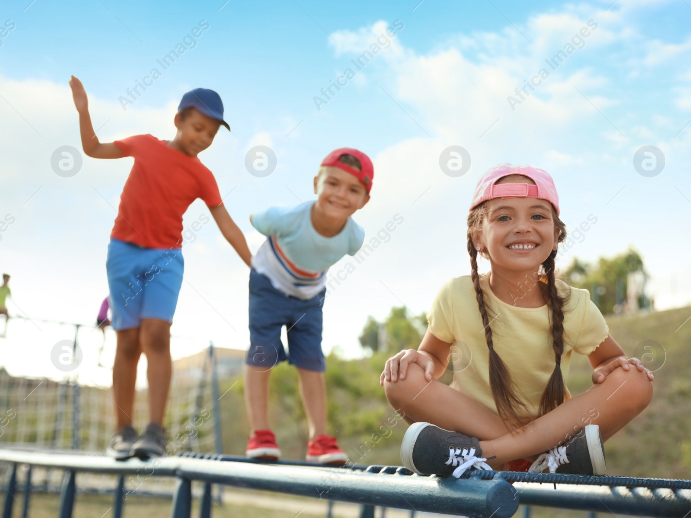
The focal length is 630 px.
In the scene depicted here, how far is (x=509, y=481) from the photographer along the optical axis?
1.06 meters

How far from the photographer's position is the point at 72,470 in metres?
2.56

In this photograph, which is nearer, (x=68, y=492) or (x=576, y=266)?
(x=68, y=492)

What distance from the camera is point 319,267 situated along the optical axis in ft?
8.19

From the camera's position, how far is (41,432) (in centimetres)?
868

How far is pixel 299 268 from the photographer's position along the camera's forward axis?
8.21 feet

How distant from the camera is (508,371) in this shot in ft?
5.13

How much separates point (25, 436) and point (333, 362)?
6909 mm

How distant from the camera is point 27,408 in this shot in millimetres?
8504

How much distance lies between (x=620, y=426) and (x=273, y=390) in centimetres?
1384

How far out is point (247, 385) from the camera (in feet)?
8.07

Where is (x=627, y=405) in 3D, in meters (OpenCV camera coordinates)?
(0.62, 0.32, 1.36)

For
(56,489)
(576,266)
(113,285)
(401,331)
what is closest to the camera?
(113,285)

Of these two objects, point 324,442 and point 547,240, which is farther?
point 324,442

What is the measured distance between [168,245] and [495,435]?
135 centimetres

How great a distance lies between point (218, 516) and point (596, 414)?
9435 mm

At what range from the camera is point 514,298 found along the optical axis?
164cm

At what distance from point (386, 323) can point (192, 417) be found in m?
7.74

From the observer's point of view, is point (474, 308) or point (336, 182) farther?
point (336, 182)

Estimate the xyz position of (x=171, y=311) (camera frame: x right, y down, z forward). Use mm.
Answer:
(-624, 188, 2256)

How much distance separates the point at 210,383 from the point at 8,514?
5373 mm

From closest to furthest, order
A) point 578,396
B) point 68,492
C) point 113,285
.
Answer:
point 578,396 < point 113,285 < point 68,492

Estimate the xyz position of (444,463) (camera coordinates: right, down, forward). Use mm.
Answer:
(183, 381, 1159)
